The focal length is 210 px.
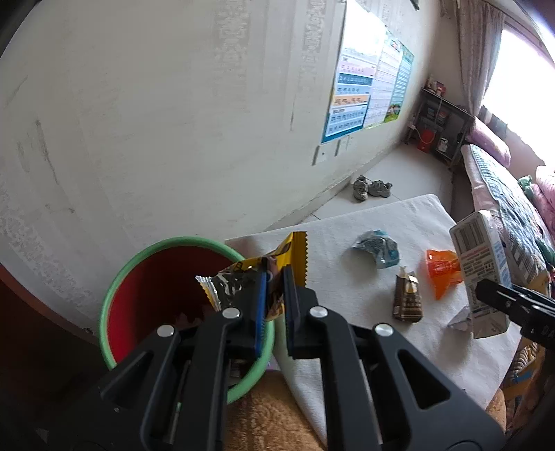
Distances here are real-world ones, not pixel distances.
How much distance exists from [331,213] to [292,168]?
44.8 cm

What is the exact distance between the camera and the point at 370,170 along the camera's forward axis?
145.1 cm

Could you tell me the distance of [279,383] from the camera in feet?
0.701

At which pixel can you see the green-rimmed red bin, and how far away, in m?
(138,263), 0.270 m

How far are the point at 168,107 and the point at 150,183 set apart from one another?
0.154 metres

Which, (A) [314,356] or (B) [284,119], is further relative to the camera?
(B) [284,119]

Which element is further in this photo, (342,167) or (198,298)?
(342,167)

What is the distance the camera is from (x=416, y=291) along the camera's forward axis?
273mm

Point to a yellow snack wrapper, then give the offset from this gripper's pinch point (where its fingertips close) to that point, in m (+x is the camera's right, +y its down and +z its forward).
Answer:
(295, 255), offset (0.013, -0.011, 0.004)

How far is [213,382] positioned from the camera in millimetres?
44

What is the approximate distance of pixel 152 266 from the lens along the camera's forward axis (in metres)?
0.293

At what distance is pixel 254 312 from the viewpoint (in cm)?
7.9

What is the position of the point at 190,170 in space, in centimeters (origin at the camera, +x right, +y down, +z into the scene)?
(-18.6, -10.3, 43.1)

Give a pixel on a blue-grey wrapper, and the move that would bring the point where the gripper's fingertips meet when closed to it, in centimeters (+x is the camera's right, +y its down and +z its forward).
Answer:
[376,248], offset (17.0, 1.7, 20.1)

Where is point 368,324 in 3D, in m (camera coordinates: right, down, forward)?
(0.133, 0.153, 0.260)

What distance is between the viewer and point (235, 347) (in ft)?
0.214

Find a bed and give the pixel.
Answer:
(502, 187)

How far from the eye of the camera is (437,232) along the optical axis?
40.8 centimetres

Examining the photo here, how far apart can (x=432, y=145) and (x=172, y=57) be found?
8.875 feet

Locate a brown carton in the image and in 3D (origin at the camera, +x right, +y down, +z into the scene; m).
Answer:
(408, 298), at (0.203, 0.123, 0.266)

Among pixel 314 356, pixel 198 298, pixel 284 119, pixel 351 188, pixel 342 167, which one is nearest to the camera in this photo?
pixel 314 356

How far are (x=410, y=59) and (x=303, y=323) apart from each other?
1.772m
